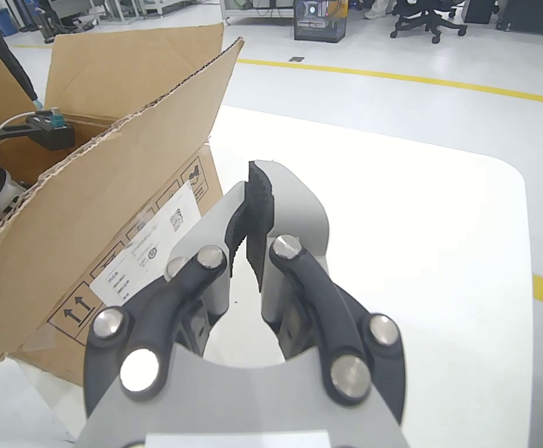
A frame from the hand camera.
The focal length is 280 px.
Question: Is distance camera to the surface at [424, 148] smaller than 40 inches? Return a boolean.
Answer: true

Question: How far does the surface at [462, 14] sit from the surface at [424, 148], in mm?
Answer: They're about 2955 millimetres apart.

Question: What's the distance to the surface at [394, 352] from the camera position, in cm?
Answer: I'd estimate 7.2 centimetres.

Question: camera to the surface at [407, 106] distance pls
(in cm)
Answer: I'd say 159.2 centimetres.

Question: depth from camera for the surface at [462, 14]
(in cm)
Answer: The camera is 232.5 centimetres from the surface at [462, 14].

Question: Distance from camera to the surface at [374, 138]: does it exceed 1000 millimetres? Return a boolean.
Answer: false

